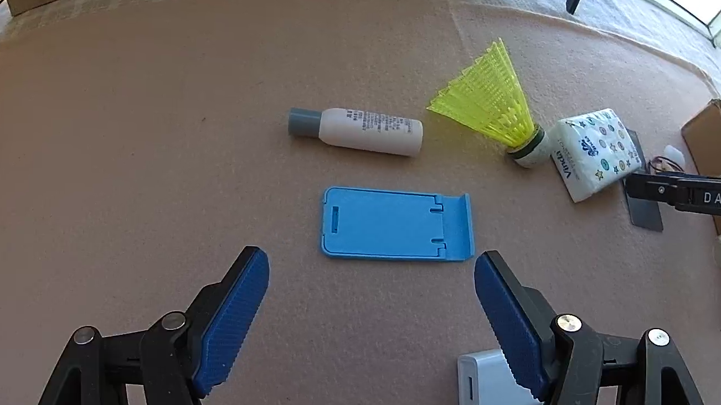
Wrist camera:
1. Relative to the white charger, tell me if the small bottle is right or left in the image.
left
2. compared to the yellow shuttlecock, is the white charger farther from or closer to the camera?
closer
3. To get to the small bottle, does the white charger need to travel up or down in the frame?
up
